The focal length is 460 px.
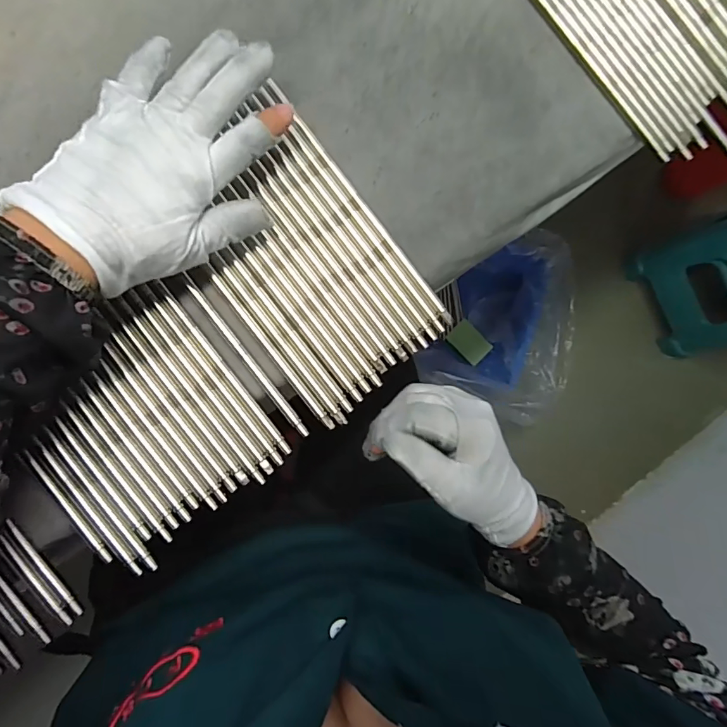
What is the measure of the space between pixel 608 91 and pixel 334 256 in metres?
0.237

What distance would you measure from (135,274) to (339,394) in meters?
0.134

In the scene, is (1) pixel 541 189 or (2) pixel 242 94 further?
(1) pixel 541 189

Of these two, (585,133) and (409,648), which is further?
(585,133)

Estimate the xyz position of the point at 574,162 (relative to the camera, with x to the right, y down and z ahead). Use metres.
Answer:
(0.149, -0.142, 0.327)

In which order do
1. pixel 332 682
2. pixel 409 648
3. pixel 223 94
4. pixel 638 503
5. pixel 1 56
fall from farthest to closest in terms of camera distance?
pixel 638 503 > pixel 1 56 > pixel 223 94 > pixel 409 648 > pixel 332 682

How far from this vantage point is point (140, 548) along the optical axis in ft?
0.907

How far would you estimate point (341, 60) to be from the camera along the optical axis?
0.315 metres

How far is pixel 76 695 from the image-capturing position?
25.3cm

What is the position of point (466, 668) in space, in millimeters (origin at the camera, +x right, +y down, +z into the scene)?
(48, 142, 216)

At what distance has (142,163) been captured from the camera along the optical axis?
241 millimetres

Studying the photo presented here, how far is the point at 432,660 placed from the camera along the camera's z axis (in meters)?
0.219

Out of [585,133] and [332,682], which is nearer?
[332,682]

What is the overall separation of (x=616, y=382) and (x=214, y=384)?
1321 mm

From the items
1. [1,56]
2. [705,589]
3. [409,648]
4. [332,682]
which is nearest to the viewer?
[332,682]

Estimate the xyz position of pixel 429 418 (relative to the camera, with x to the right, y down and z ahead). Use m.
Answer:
(0.039, 0.032, 0.274)

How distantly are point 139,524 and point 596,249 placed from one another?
4.186ft

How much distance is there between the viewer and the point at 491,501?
282 mm

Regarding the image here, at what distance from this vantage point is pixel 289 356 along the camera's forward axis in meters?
0.295

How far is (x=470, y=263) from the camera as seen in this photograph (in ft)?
1.072

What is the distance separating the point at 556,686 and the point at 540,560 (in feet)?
0.299

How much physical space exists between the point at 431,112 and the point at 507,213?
3.41 inches

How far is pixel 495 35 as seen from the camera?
0.329m
